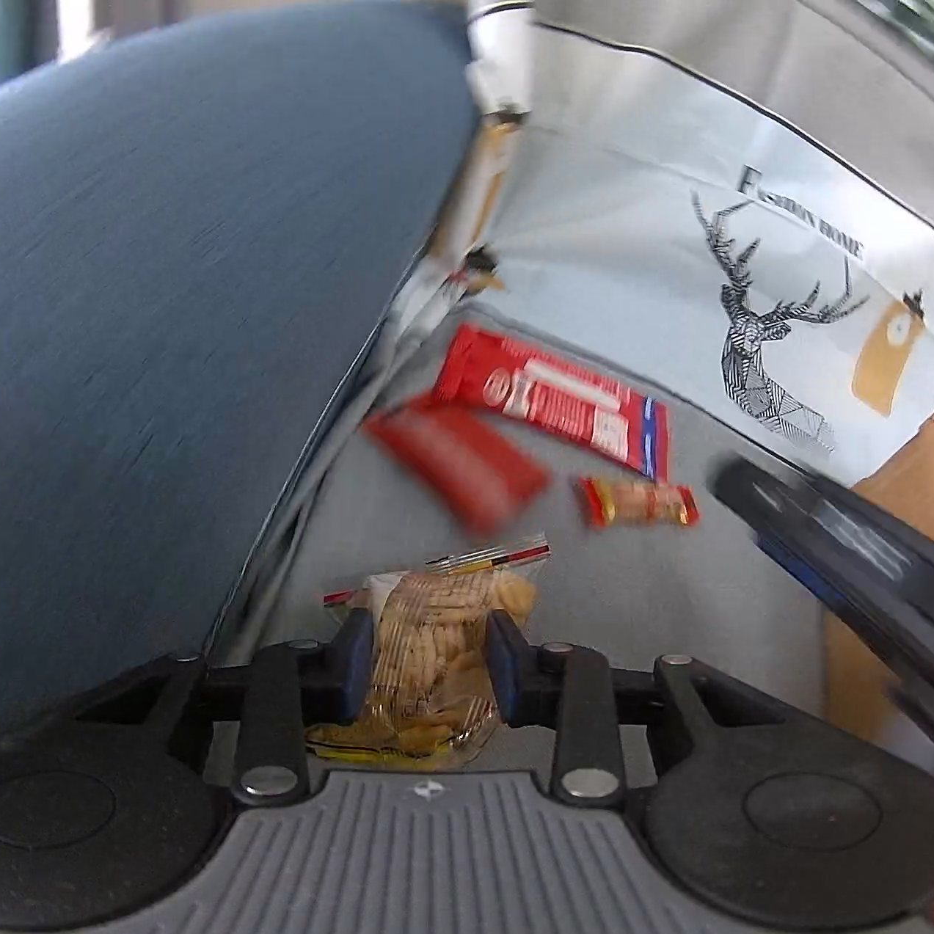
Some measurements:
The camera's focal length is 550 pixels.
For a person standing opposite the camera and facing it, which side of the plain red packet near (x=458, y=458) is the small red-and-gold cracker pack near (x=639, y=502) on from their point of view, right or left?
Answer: Left.
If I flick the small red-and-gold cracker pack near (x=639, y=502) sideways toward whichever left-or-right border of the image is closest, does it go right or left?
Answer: Right.
